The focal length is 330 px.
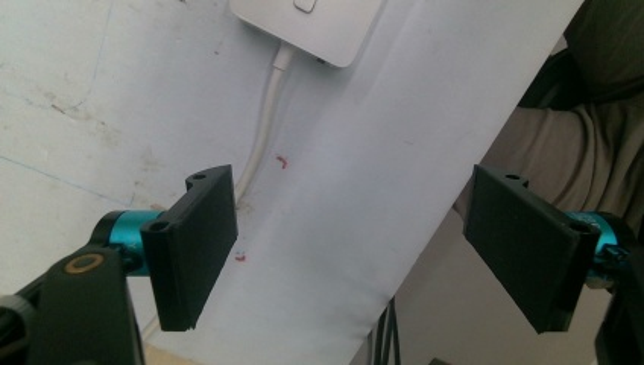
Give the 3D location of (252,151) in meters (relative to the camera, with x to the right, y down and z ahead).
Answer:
(-0.054, -0.025, 0.259)

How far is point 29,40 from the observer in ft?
0.764

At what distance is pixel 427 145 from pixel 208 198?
212mm

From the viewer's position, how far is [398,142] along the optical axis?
26.2 cm

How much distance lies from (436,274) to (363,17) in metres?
0.975

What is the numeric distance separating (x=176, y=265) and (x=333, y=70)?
20.4 cm

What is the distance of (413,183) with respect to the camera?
0.895 ft

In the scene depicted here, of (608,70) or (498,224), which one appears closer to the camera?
(498,224)

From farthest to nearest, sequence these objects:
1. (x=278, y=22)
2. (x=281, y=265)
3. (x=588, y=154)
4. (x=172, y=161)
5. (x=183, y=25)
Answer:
(x=588, y=154) → (x=281, y=265) → (x=172, y=161) → (x=183, y=25) → (x=278, y=22)

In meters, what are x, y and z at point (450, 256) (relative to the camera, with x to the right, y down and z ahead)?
(0.395, 0.226, 1.013)

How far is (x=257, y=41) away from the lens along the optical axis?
23.6 centimetres

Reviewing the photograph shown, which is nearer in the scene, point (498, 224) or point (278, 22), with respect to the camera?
point (498, 224)

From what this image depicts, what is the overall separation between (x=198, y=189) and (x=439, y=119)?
0.707 ft

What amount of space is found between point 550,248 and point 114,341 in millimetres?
86

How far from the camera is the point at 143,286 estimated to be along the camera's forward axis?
300 mm

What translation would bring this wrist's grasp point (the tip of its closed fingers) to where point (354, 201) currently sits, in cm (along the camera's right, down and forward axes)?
(1.7, 1.4, 16.6)

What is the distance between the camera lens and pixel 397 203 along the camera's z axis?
0.278 metres

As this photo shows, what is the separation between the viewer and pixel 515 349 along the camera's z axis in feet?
3.775

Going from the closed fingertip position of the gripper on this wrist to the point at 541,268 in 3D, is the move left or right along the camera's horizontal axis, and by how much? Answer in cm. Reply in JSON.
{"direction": "right", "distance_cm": 4.2}

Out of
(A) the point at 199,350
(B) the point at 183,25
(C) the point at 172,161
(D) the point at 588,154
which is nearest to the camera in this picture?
(B) the point at 183,25

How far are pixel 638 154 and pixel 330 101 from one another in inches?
15.45

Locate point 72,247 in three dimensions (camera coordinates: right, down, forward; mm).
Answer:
(-218, 56, 286)

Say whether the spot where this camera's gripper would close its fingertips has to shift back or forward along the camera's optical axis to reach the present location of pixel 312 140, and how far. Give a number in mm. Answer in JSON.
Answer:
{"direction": "forward", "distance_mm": 149}

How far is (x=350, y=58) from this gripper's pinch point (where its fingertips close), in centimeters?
13.1

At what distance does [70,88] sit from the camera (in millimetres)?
244

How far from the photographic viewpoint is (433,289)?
1.052 meters
